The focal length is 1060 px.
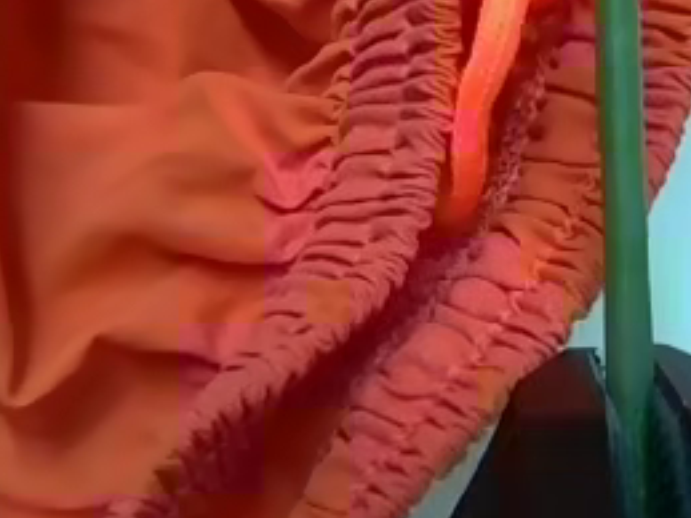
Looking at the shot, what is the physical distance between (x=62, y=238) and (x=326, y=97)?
0.032 metres

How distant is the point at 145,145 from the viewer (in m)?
0.115

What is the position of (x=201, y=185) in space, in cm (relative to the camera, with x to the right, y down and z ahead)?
(-1.4, -0.8, 11.1)

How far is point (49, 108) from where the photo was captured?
12.2 centimetres

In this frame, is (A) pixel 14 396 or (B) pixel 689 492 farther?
(A) pixel 14 396

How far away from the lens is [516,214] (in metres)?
0.096

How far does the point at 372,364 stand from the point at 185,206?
0.029m

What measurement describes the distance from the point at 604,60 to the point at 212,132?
0.149ft

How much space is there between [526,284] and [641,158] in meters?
0.018

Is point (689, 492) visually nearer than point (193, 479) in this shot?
Yes

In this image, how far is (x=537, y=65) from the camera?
104mm

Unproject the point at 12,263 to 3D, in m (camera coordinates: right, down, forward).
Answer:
(-0.035, 0.000, 0.118)

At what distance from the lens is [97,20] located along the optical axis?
0.451 ft

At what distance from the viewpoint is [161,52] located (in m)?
0.136

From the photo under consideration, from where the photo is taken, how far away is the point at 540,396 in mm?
80

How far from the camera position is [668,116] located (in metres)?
0.092

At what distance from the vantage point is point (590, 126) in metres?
0.092

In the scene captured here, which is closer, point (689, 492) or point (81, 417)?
point (689, 492)

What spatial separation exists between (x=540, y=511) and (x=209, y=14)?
0.259 ft

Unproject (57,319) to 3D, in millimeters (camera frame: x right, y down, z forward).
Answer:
(-29, 6, 114)

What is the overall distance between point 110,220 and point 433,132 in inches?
1.39
